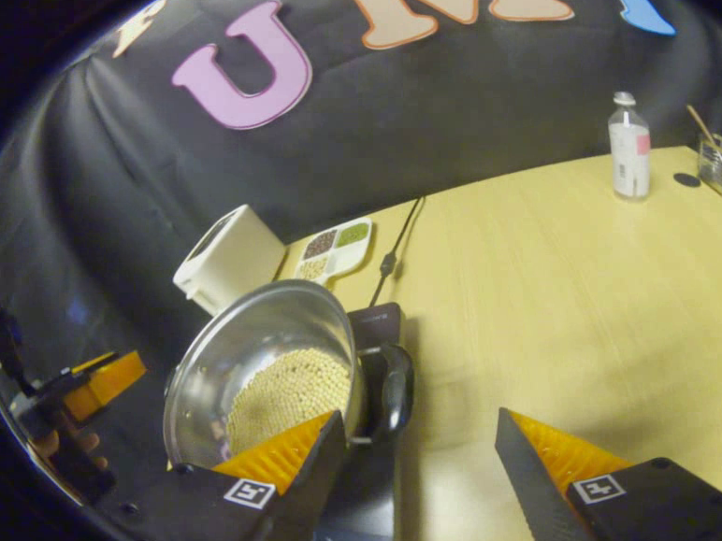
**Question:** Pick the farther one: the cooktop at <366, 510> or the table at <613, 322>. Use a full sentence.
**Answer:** Of the cooktop at <366, 510> and the table at <613, 322>, the more remote from the camera is the table.

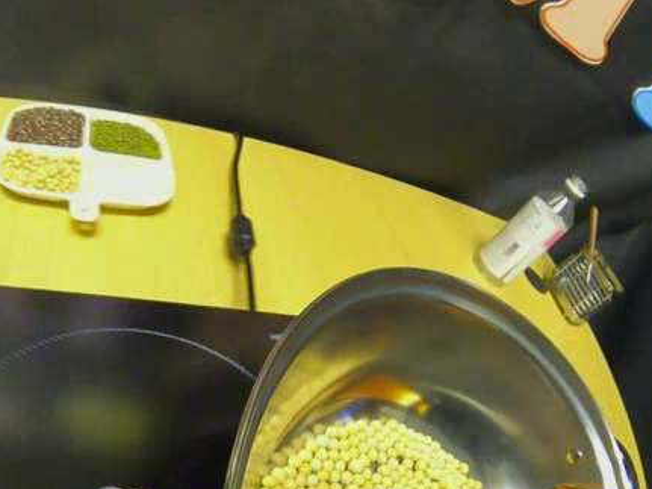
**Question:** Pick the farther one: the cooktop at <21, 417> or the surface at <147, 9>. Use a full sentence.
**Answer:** Of the cooktop at <21, 417> and the surface at <147, 9>, the more remote from the camera is the surface at <147, 9>.

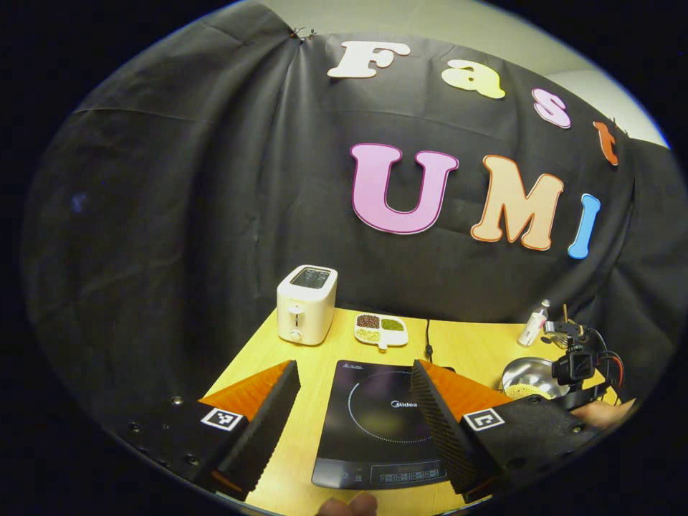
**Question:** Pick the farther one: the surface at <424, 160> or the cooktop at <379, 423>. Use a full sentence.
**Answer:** Of the surface at <424, 160> and the cooktop at <379, 423>, the more remote from the camera is the surface at <424, 160>.

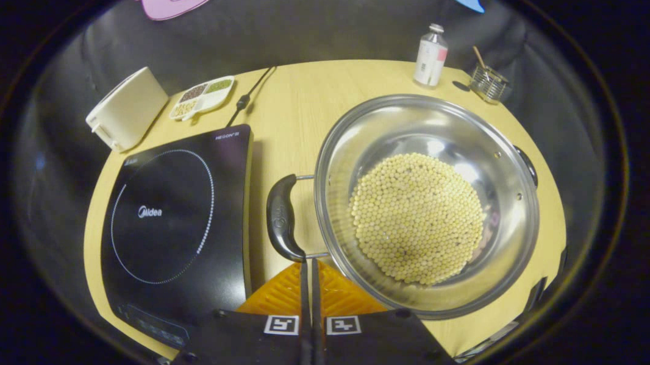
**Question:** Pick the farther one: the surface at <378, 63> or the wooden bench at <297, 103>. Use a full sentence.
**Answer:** Of the surface at <378, 63> and the wooden bench at <297, 103>, the more remote from the camera is the surface at <378, 63>.

